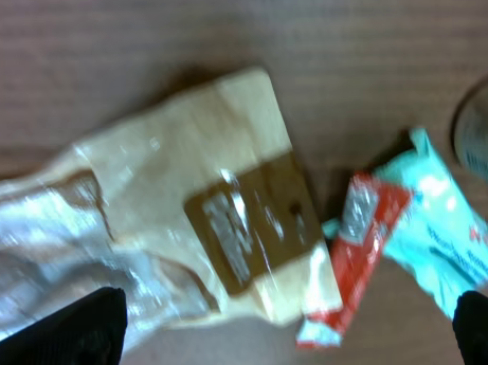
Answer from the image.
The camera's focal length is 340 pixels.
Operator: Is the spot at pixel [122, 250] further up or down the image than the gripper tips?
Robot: Up
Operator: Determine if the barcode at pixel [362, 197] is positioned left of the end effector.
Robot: No
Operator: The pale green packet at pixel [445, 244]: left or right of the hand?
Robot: Right
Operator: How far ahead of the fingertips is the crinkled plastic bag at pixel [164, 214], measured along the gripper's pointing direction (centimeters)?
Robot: 8.0 cm
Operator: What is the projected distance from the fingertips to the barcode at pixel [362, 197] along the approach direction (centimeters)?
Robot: 9.2 cm
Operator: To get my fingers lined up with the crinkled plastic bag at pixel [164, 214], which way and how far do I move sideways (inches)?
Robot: Left: 2.6 in
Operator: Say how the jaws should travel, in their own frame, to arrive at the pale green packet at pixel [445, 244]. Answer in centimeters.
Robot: Right: 8.9 cm; down: 4.6 cm; forward: 9.6 cm
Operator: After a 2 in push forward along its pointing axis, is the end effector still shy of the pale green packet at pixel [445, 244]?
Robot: Yes
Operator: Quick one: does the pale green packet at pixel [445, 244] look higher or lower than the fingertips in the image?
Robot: Higher
